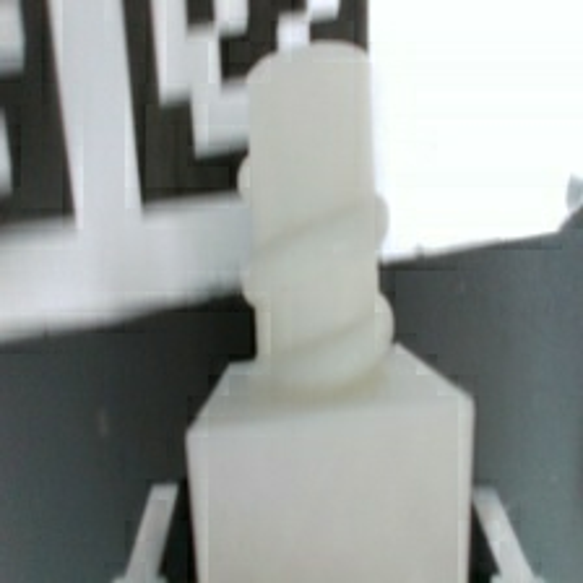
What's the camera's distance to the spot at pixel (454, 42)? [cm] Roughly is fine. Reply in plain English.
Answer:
Around 9 cm.
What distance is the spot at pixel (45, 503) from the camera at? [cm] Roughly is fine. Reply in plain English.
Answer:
About 10 cm from the camera.
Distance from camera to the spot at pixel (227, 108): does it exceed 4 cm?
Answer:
yes
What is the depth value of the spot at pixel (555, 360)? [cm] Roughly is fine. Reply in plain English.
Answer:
Estimated at 10 cm.
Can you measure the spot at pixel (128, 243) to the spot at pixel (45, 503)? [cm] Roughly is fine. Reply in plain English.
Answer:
It's about 5 cm.
